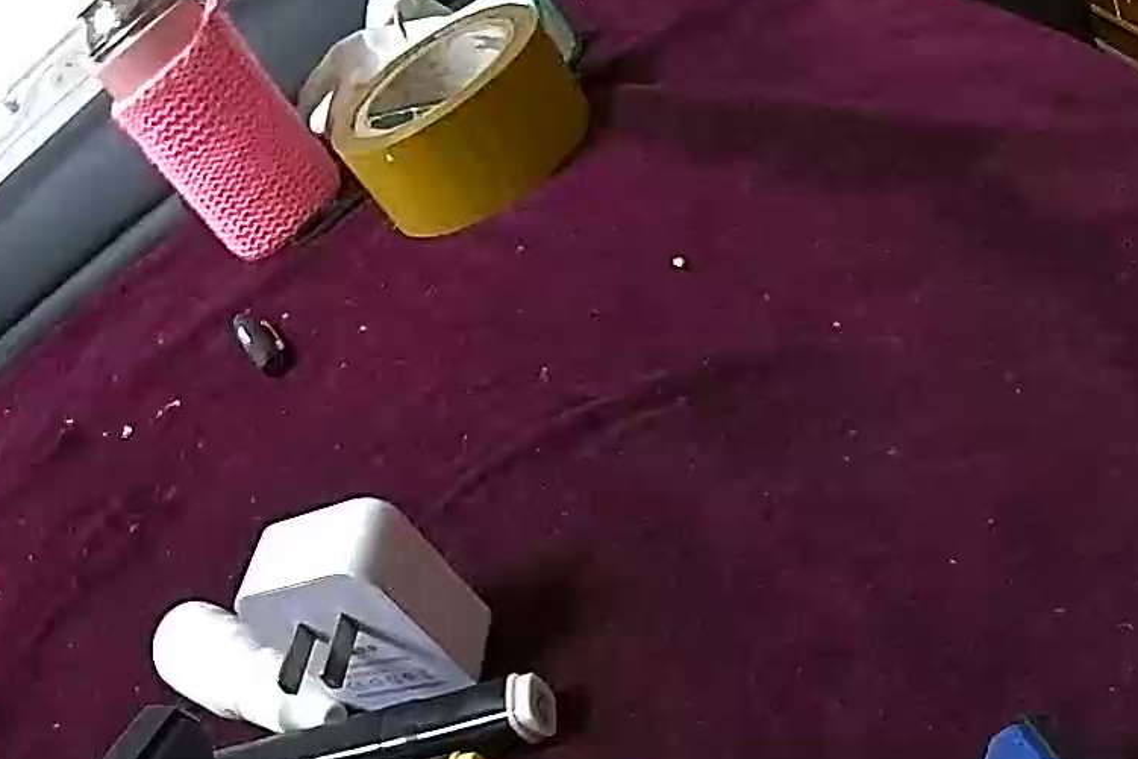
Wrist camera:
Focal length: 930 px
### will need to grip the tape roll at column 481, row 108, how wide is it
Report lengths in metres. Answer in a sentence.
The tape roll at column 481, row 108 is approximately 0.098 m in width.

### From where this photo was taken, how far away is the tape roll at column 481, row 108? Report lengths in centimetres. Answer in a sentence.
Along the camera's viewing axis, the tape roll at column 481, row 108 is 35.2 cm out.

